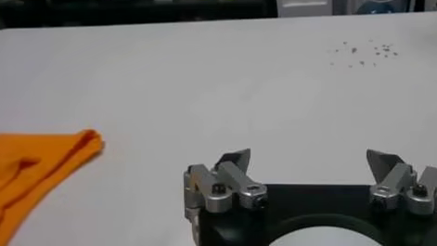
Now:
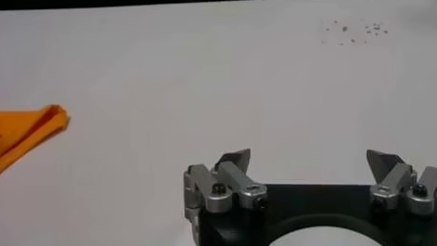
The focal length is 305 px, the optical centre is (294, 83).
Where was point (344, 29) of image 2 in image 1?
[353, 50]
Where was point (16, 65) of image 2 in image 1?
[34, 83]
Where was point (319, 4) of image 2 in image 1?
[329, 23]
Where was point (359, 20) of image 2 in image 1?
[369, 41]
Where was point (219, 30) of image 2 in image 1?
[230, 49]
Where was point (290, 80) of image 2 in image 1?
[300, 103]
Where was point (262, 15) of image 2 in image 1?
[272, 34]
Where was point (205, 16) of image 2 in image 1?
[216, 34]
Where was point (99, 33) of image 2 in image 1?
[114, 52]
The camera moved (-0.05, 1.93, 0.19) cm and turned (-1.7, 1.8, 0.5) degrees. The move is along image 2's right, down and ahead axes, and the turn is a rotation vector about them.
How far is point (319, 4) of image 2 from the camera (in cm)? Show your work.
In image 1: (329, 23)
Lens distortion: small
With the camera's turn undone = (329, 23) rotated by (1.7, -1.8, -0.5) degrees = (319, 13)
Disparity in y = 13 - 4 = 9 px, too small to triangulate
Depth ≈ 62.2 cm
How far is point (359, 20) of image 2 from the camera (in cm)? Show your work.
In image 1: (369, 41)
Lens distortion: small
With the camera's turn undone = (369, 41) rotated by (1.7, -1.8, -0.5) degrees = (359, 31)
Disparity in y = 31 - 20 = 11 px
Pixels from centre = 31 - 83 = -52 px
Depth = (focal length * move down - pixels from centre * move ahead) / disparity = (305 * 1.93 - (-52) * 0.19) / 11 = (588.65 - (-9.88)) / 11 = 598.53 / 11 = 54.4 cm
